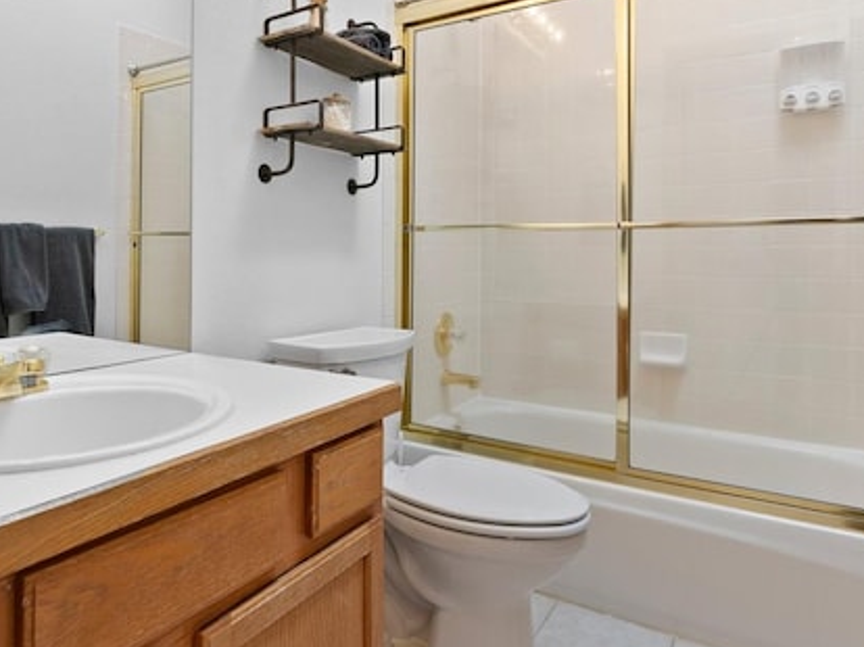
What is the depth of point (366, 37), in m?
1.74
